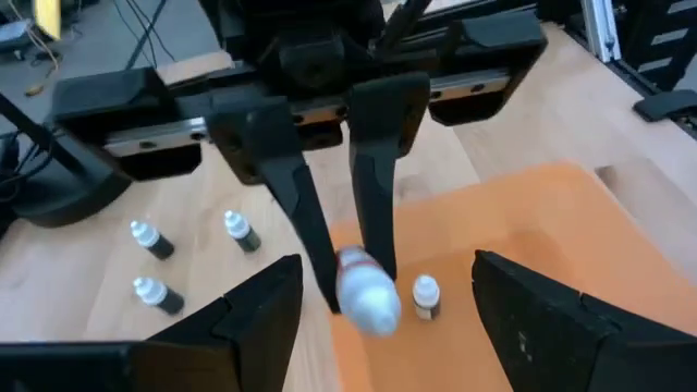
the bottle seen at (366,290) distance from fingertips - 1.3 cm
